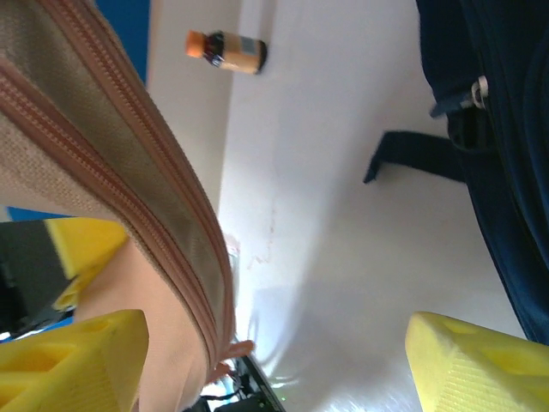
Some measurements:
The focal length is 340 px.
- camera depth of pixel (434, 49): 18.2 cm.
- camera proximity pixel (247, 209) vs the small orange-capped bottle at (227, 50): The small orange-capped bottle at (227, 50).
- real distance pixel (211, 235) to the small orange-capped bottle at (227, 50): 37.0 cm.
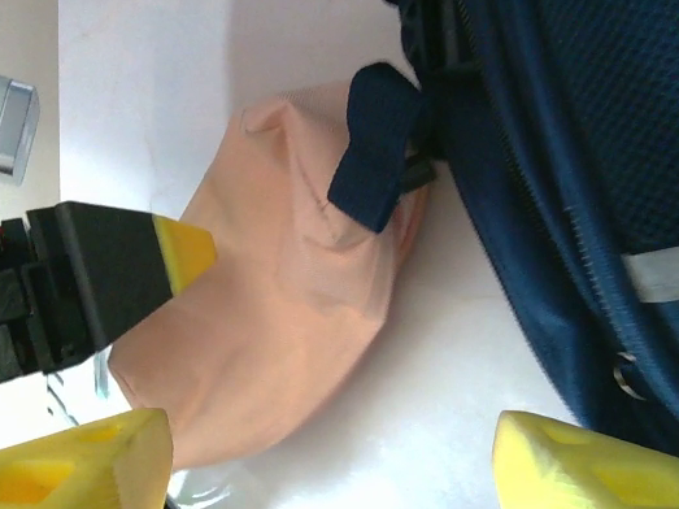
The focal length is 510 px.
- camera depth of pixel (456, 144): 15.9 cm.
- camera proximity pixel (5, 342) vs the peach fabric pencil case at (290, 317): Pixel (5, 342).
- real distance pixel (504, 47) to the peach fabric pencil case at (290, 317): 14.6 cm.
